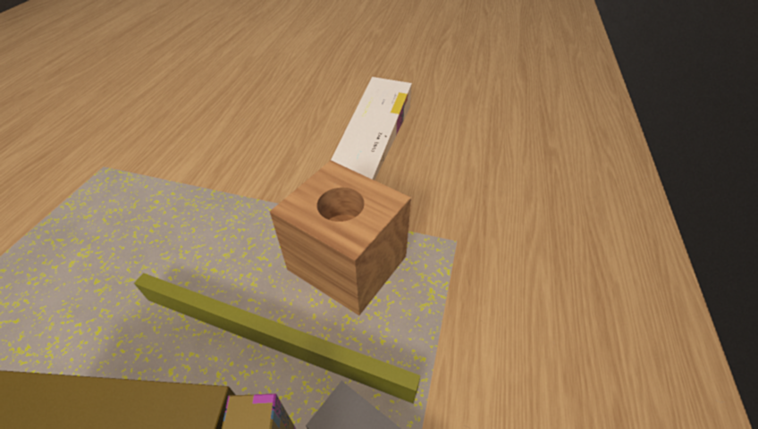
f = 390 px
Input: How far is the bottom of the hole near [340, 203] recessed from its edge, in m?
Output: 0.03 m.
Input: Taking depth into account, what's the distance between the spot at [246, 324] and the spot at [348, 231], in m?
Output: 0.09 m.
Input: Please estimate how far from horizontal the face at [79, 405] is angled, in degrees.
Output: 0 deg.
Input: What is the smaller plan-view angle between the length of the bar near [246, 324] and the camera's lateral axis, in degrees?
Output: 21 deg.
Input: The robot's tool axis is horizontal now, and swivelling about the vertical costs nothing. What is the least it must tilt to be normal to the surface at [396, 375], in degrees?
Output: 90 deg.
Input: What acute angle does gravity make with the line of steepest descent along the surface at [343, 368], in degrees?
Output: 0 deg.
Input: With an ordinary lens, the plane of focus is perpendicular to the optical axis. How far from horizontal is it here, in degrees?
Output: 42 deg.
